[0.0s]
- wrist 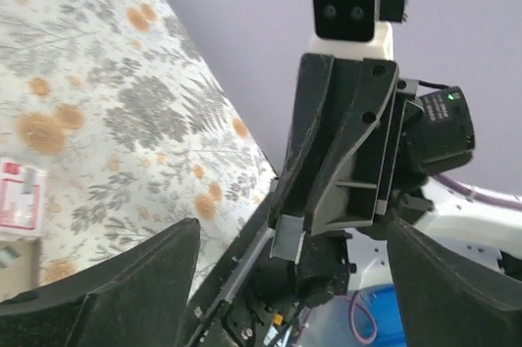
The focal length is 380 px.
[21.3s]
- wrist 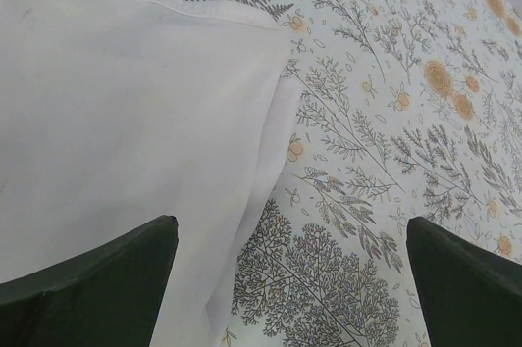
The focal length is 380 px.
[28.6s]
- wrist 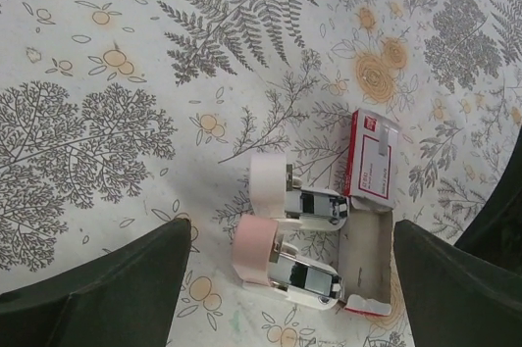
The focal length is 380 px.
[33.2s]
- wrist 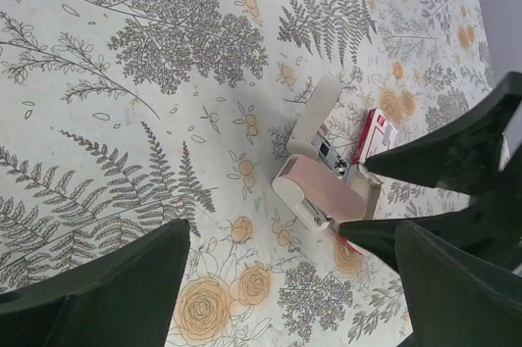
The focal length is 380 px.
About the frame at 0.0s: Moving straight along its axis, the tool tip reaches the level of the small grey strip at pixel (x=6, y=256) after 0.06 meters.
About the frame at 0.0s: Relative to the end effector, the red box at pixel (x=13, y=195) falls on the left.
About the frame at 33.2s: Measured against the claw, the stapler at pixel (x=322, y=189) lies right.
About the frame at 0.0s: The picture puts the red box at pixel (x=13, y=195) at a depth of 0.31 meters.
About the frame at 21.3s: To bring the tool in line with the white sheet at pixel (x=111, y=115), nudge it left.
